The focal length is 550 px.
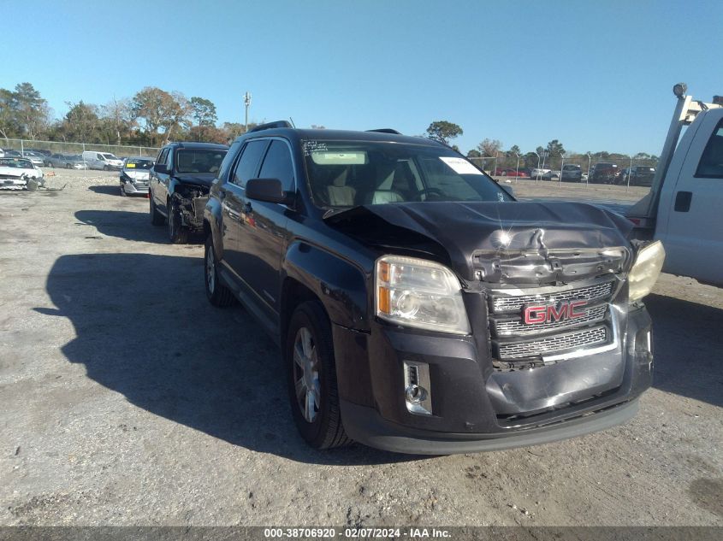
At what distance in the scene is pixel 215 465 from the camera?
2996mm

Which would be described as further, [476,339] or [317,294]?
[317,294]

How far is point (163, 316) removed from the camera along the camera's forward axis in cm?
566

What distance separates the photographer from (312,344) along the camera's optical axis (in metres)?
3.08

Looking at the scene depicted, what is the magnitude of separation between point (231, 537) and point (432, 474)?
1095 mm

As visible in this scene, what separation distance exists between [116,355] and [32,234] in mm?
7789

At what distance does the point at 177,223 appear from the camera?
32.1 ft

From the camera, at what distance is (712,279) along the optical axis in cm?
510

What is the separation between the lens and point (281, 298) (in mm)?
3527

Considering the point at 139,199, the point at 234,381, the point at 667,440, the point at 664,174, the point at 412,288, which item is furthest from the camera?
the point at 139,199

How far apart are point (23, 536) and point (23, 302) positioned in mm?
4319

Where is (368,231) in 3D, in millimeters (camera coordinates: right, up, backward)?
(34, 197, -2744)

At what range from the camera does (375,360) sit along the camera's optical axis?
8.13 ft

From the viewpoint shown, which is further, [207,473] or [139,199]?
[139,199]

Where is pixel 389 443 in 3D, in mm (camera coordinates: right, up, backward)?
(130, -795, -2518)

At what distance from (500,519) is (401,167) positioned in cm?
249

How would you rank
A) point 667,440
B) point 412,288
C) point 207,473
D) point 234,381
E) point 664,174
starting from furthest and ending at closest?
1. point 664,174
2. point 234,381
3. point 667,440
4. point 207,473
5. point 412,288

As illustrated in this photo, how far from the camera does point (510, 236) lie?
8.19ft

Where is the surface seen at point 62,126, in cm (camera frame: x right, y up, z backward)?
(-4121, 1978, -7531)

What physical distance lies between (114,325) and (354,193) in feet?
9.95

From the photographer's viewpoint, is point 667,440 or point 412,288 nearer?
point 412,288

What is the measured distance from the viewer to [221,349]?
4758 mm

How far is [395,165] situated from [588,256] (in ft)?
5.85
